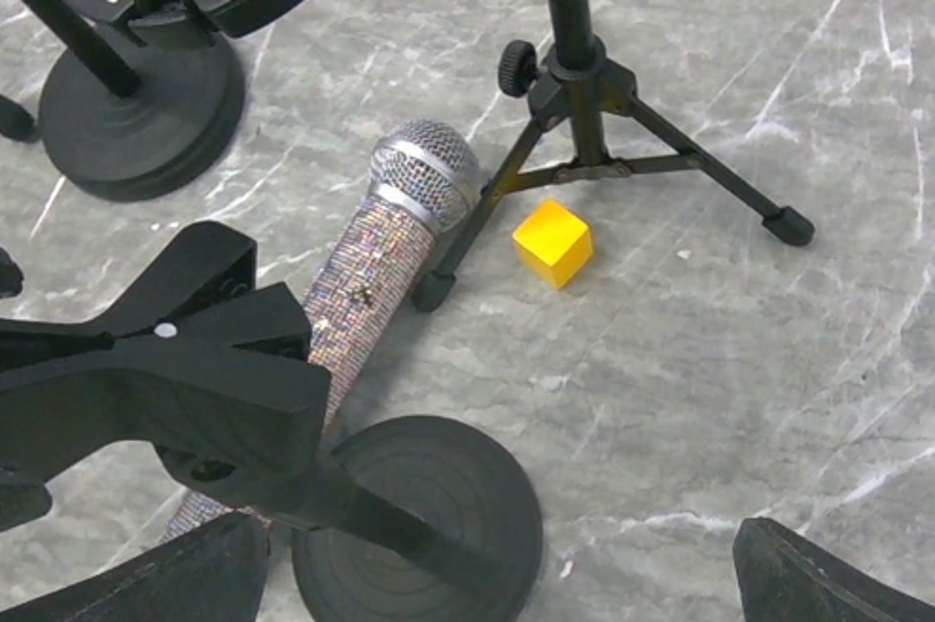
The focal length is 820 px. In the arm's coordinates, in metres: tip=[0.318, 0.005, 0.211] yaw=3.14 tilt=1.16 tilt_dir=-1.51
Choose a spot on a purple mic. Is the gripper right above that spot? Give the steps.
Purple mic: pixel (419, 203)
Spot straight below the gripper: (592, 611)
Error right in the picture: about -0.069 m
Error up in the picture: about 0.174 m
Picture right, in the arm's axes = (cos(yaw), sin(yaw)) = (cos(3.14), sin(3.14)) = (-1.000, 0.002)
Picture up, in the arm's axes = (-sin(yaw), cos(yaw)) = (-0.002, -1.000)
Move = error right * picture right + error up * picture up = -0.069 * (-1.000, 0.002) + 0.174 * (-0.002, -1.000) = (0.069, -0.174) m
Target = tip + move = (0.318, 0.005) + (0.069, -0.174) = (0.387, -0.169) m
Length of the move = sqrt(0.069^2 + (-0.174)^2) = 0.187 m
Lined up (within 0.02 m)? 0.187 >= 0.02, so no
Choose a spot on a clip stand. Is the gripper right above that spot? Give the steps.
Clip stand: pixel (580, 86)
Spot straight below the gripper: (592, 611)
Error right in the picture: about 0.008 m
Error up in the picture: about 0.191 m
Picture right, in the arm's axes = (cos(yaw), sin(yaw)) = (cos(3.14), sin(3.14)) = (-1.000, 0.002)
Picture up, in the arm's axes = (-sin(yaw), cos(yaw)) = (-0.002, -1.000)
Move = error right * picture right + error up * picture up = 0.008 * (-1.000, 0.002) + 0.191 * (-0.002, -1.000) = (-0.008, -0.191) m
Target = tip + move = (0.318, 0.005) + (-0.008, -0.191) = (0.310, -0.186) m
Length of the move = sqrt((-0.008)^2 + (-0.191)^2) = 0.191 m
Lined up (within 0.02 m)? 0.191 >= 0.02, so no
